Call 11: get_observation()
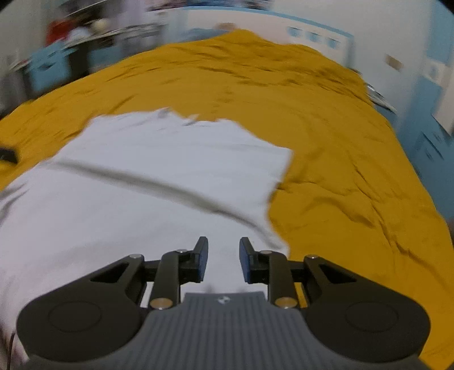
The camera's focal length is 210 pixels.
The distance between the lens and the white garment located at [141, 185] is 32.1 cm.
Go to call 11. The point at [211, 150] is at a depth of 41.4 cm.
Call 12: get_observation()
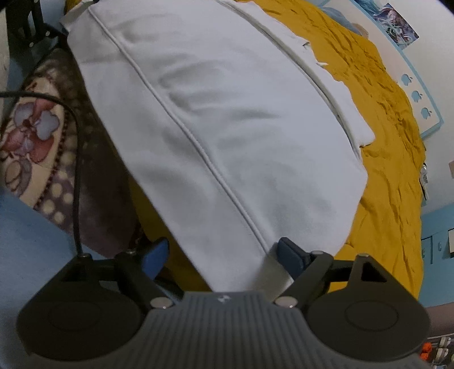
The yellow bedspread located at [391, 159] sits 50.9 cm from the camera.
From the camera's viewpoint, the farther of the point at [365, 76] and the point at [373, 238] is the point at [365, 76].
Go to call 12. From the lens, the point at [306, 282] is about 7.2 cm away.
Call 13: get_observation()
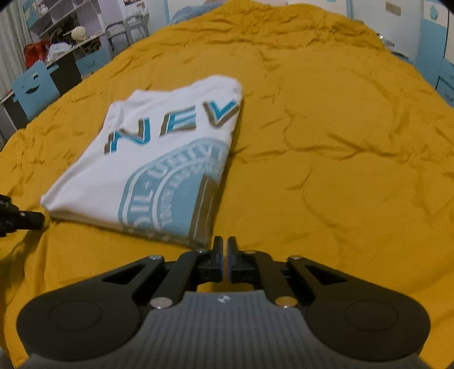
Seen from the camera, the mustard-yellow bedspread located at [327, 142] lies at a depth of 24.9 cm.
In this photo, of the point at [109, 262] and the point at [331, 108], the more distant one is the point at [331, 108].
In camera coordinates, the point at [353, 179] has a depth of 20.9 cm.
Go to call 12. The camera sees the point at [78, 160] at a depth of 20.8 cm.
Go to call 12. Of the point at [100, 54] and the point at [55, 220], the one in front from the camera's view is the point at [100, 54].
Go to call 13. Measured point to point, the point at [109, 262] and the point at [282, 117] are 29.6 cm apart.
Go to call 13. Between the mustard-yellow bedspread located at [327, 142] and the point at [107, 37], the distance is 182.4 cm.
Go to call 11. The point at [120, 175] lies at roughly 33.3 cm from the camera.
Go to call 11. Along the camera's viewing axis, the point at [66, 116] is 50.6 cm out.
